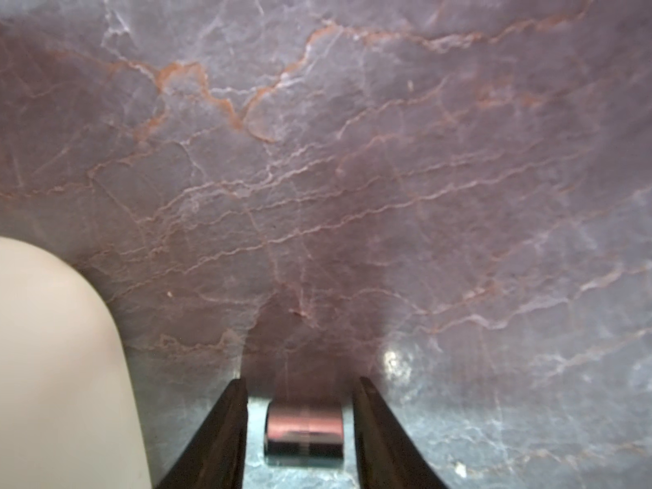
Prompt: How far away from the viewer does the socket at column 305, row 430 sit, in cm? A rough figure will do.
Response: Roughly 9 cm from the viewpoint.

Prompt: What is the distance between the socket at column 305, row 430 and the point at column 439, row 262, measured point to point, in cm? A rough figure will do.
Response: I'd say 7 cm.

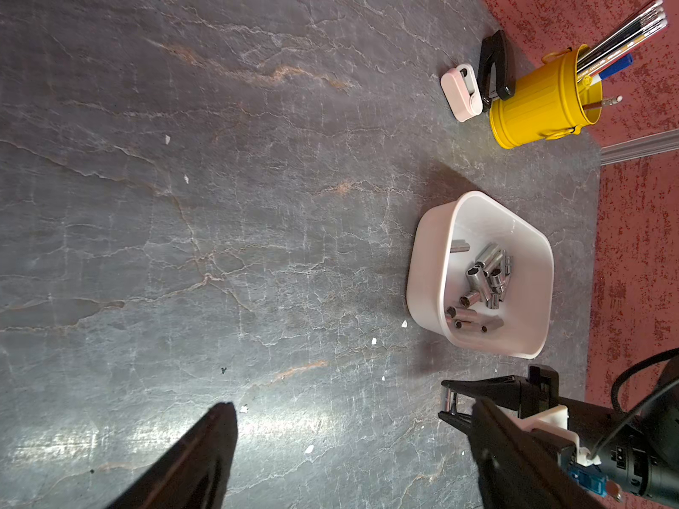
Prompt: How far away from the viewer does the yellow cup at column 539, row 110 sit, in cm? A rough figure will do.
Response: Roughly 38 cm from the viewpoint.

Prompt: What is the distance between the small pink case at column 459, row 92 and the yellow cup at column 539, row 110, measured point to point, in cm? A rough figure will do.
Response: I'd say 12 cm.

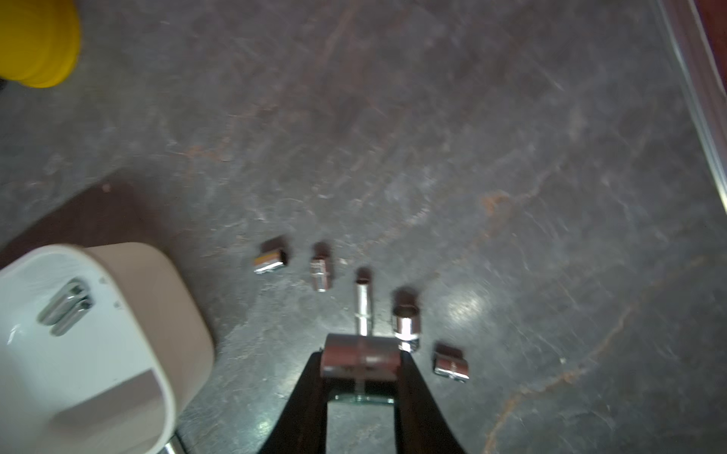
Prompt: How far away from the viewer does the point at column 579, row 414 sit, in cm? A rough figure will do.
Response: Roughly 21 cm from the viewpoint.

Prompt: What is the distance between the thin socket at column 362, row 302 and the point at column 110, row 240, measured point to point, in cm? A rough figure will do.
Response: I'd say 25 cm.

